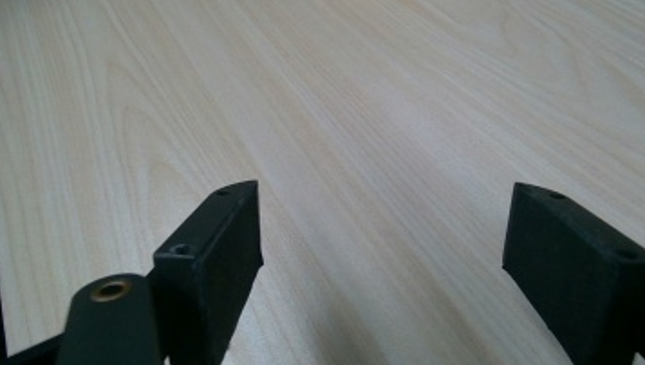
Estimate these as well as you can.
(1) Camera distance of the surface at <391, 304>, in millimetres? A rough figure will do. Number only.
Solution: 127
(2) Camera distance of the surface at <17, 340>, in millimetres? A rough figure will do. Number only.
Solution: 139
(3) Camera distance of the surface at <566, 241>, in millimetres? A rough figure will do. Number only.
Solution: 74
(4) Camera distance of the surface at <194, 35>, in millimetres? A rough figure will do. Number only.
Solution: 221
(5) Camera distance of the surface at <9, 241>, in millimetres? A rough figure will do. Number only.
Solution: 166
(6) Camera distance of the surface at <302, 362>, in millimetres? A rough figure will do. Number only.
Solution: 122
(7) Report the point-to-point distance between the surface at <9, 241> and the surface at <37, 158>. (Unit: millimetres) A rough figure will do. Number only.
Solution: 43
